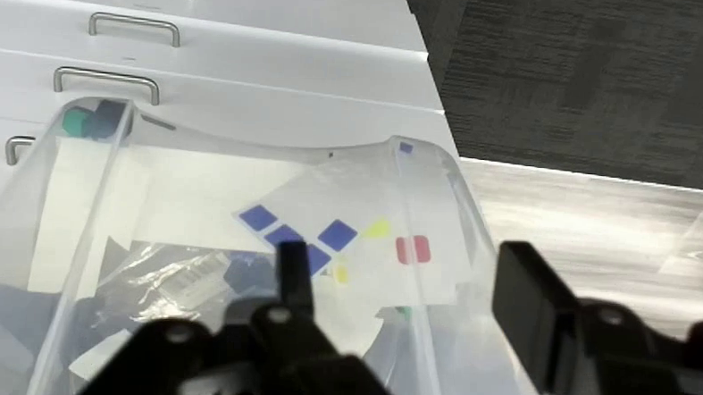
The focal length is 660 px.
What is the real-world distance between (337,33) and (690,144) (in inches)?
38.30

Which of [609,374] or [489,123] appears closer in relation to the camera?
[609,374]

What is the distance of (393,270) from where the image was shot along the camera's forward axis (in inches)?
12.08

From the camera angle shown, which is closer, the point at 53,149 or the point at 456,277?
the point at 456,277

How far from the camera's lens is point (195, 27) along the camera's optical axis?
856 mm

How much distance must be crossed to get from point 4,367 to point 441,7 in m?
1.177

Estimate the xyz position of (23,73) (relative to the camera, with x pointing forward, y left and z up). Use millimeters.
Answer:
(683, 355, 135)

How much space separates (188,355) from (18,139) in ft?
1.729

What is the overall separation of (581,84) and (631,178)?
0.297 meters

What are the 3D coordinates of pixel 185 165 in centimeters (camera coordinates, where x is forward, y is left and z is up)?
(35.6, 9.2, 1.8)

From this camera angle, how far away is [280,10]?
0.955 meters

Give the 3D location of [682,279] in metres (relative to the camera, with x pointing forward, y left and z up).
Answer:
(1.795, -0.853, -0.215)

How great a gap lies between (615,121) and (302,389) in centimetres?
149.9

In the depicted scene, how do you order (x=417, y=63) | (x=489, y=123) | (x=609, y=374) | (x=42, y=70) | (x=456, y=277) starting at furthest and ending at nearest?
1. (x=489, y=123)
2. (x=417, y=63)
3. (x=42, y=70)
4. (x=456, y=277)
5. (x=609, y=374)

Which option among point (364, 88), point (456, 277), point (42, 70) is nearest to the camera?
point (456, 277)

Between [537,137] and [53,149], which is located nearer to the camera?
[53,149]

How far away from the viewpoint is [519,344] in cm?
15.6

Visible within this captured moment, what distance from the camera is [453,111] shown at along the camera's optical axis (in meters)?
1.420

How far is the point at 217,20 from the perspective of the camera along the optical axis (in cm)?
88.5

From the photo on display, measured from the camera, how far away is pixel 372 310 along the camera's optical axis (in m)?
0.294

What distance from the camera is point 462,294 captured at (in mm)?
298

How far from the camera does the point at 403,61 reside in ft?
2.941

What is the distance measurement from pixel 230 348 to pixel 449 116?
4.401ft
